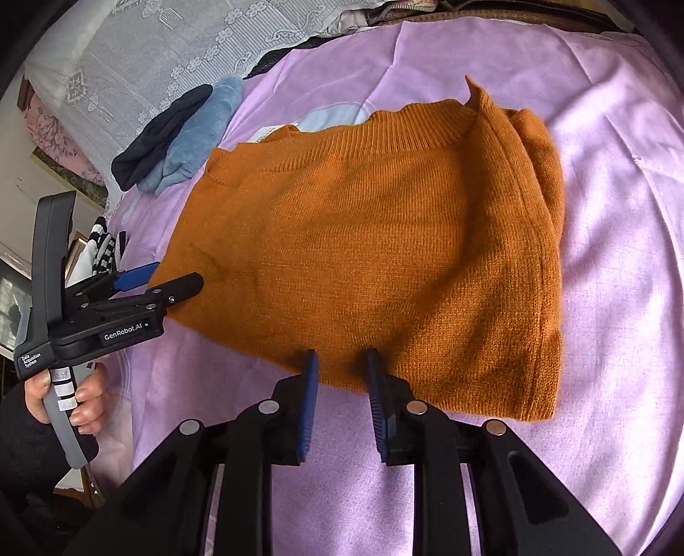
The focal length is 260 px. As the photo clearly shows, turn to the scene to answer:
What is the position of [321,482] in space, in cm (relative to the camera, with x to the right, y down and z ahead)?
(-1.1, 9.5, 10.3)

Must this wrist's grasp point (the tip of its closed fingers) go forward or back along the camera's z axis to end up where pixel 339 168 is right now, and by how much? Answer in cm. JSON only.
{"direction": "forward", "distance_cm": 3.0}

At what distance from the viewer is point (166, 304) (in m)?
0.157

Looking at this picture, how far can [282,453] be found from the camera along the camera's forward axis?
0.061m

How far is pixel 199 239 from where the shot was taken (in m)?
0.193

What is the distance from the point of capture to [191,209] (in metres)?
0.220

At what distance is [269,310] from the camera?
135 millimetres

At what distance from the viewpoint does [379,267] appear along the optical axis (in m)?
0.115

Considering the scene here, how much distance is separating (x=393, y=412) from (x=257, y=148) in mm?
247

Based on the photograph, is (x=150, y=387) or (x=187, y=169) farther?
(x=187, y=169)

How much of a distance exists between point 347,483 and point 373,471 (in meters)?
0.015

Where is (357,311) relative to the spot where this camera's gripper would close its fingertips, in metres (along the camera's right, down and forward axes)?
(0.005, -0.027, -0.014)

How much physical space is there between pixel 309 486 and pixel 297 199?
0.163 metres

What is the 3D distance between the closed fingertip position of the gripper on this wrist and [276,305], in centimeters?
4.6

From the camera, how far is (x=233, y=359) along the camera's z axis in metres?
0.158

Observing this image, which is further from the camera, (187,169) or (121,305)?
(187,169)

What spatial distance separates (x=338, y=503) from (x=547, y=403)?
10.2 centimetres

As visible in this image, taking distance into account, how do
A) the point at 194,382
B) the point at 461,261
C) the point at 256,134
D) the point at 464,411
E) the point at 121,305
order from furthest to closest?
the point at 256,134
the point at 194,382
the point at 121,305
the point at 461,261
the point at 464,411

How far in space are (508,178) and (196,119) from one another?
454 millimetres

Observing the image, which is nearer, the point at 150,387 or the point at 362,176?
the point at 362,176

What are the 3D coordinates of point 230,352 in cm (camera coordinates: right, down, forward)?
(-7.6, 4.2, 16.1)

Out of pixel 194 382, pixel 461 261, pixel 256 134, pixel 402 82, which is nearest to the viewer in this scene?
pixel 461 261

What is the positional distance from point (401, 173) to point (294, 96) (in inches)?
12.17

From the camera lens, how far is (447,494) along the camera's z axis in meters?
0.041

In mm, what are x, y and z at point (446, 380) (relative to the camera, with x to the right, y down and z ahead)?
(38, 33, 87)

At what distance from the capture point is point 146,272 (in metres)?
0.208

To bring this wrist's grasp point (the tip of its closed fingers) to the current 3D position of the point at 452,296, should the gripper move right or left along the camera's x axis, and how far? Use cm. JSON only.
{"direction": "right", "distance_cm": 3.9}
